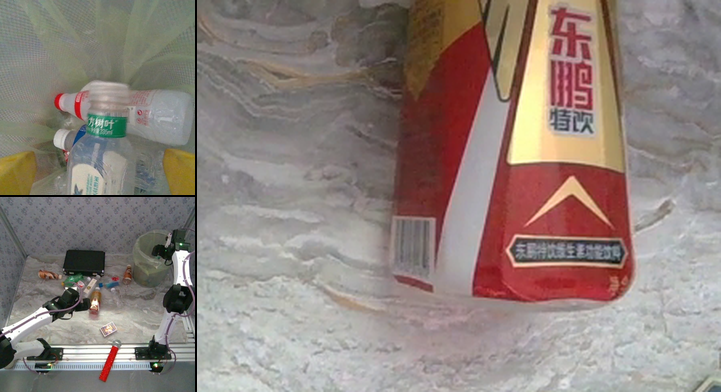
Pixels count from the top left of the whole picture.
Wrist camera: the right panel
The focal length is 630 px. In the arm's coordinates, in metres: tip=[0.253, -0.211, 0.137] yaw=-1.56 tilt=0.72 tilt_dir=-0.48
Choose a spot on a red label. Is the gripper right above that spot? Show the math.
Red label: pixel (518, 42)
Going straight down, the gripper lands at: (261, 275)
Offset right in the image ≈ 0.058 m
Offset up in the image ≈ 0.066 m
Image right, in the arm's axes = (cos(yaw), sin(yaw)) = (cos(-1.56), sin(-1.56)) = (0.011, -1.000)
Image up, in the arm's axes = (-sin(yaw), cos(yaw)) = (1.000, 0.011)
Move = offset right * image right + offset up * image up = 0.058 * (0.011, -1.000) + 0.066 * (1.000, 0.011) = (0.067, -0.057) m
Goal = tip + move = (0.253, -0.211) + (0.067, -0.057) = (0.320, -0.268) m
Length of the move = sqrt(0.067^2 + (-0.057)^2) = 0.088 m
Lined up (within 0.02 m)? 0.088 >= 0.02, so no
